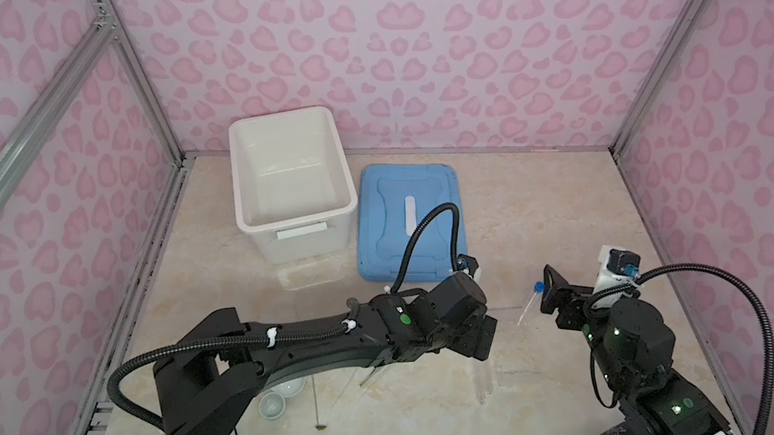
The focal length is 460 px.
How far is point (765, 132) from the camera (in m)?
0.829
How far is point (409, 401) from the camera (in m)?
0.834
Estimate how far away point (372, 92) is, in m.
1.131
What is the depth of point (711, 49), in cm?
93.7
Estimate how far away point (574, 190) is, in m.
1.148
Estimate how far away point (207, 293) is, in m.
0.982
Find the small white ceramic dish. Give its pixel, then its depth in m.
(272, 405), 0.822 m
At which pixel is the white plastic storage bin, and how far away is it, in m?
(293, 188), 1.154 m
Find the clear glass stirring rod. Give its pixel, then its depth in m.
(351, 377), 0.863 m
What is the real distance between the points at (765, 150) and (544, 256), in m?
0.439
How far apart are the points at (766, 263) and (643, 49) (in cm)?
50.9
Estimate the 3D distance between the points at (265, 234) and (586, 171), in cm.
83.5
